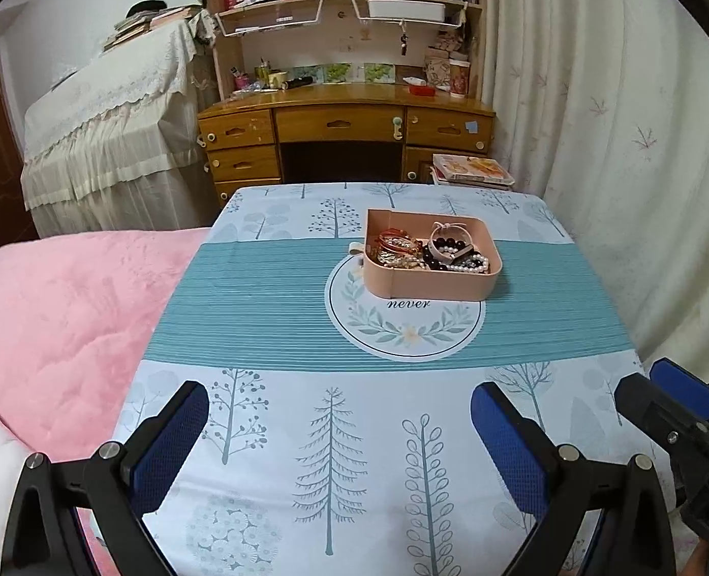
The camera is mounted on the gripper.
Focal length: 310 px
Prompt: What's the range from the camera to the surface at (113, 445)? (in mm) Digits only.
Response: 60

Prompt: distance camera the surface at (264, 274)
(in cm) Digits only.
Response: 42.3

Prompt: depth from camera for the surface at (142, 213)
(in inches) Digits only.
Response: 49.9

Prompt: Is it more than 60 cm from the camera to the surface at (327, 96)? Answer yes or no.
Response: Yes.

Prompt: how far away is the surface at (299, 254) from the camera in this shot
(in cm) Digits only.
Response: 45.2

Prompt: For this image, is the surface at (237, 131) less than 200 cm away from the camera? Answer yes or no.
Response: Yes.

